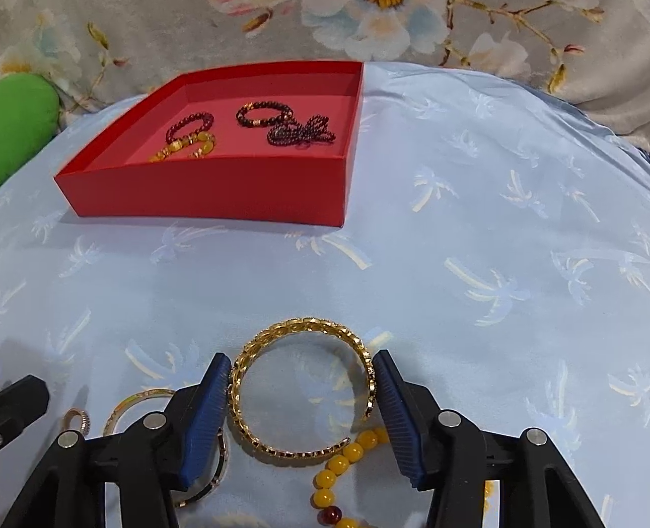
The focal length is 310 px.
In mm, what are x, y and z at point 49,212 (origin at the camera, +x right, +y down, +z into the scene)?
(-280, -60, 223)

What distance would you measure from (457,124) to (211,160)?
0.877ft

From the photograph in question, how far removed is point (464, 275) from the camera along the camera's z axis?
6.37 inches

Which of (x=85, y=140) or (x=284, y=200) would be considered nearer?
(x=284, y=200)

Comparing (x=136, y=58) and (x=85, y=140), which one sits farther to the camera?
(x=136, y=58)

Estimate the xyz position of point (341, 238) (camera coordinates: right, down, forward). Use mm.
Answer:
(9, -15, 183)

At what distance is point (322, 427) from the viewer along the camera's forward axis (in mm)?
111

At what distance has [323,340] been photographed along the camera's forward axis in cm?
13.7

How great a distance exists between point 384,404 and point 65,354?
0.173 metres

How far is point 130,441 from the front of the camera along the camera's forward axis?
0.059m

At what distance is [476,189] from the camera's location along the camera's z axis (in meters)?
0.218

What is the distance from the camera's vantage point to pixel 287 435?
0.109m

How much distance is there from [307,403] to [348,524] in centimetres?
5.3

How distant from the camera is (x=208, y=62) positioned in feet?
1.401

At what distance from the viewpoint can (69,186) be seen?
0.613 ft

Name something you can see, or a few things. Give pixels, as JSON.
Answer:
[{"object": "gold chain-link cuff bracelet", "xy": [300, 326]}, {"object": "yellow bead bracelet", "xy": [351, 503]}]

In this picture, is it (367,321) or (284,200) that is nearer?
(367,321)

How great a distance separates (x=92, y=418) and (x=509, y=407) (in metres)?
0.196
